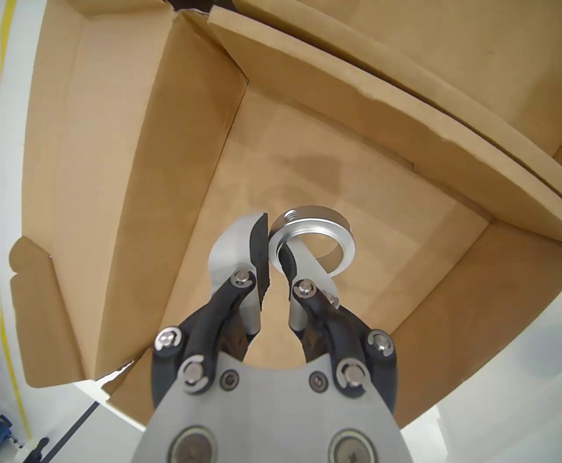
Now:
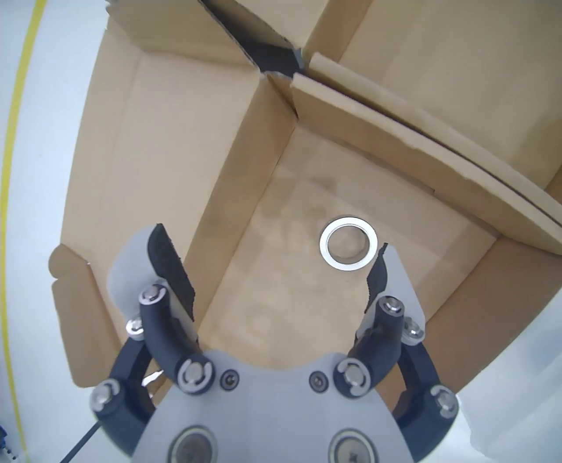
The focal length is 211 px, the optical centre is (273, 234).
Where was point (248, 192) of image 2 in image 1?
[192, 171]
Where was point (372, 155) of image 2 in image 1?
[338, 122]
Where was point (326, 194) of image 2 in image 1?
[285, 172]
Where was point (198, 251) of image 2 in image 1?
[133, 241]
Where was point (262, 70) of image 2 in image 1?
[176, 8]
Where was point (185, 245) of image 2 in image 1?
[112, 235]
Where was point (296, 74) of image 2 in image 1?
[214, 7]
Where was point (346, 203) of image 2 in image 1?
[312, 183]
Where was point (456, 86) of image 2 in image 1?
[440, 32]
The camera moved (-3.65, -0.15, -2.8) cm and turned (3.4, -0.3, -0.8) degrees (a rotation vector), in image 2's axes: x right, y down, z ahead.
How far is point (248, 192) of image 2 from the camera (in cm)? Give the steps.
Same point in image 1: (192, 171)
Lens distortion: small
Corrected for the turn = (192, 171) rotated by (-3.4, 0.3, 0.8) degrees = (195, 183)
Shift in x = 195 - 248 = -53 px
Pixels from centre = 195 - 273 = -78 px
Depth = (focal length × move right - pixels from centre × move ahead) / shift = (211 × (-3.65) - (-78) × (-2.8)) / (-53) = (-770.15 - 218.4) / (-53) = -988.55 / (-53) = 18.7 cm
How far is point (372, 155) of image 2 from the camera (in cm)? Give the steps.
Same point in image 1: (338, 122)
Lens distortion: small
Corrected for the turn = (338, 122) rotated by (-3.4, 0.3, 0.8) degrees = (339, 138)
Shift in x = 339 - 372 = -33 px
Pixels from centre = 339 - 273 = 66 px
Depth = (focal length × move right - pixels from centre × move ahead) / shift = (211 × (-3.65) - 66 × (-2.8)) / (-33) = (-770.15 - (-184.8)) / (-33) = -585.35 / (-33) = 17.7 cm
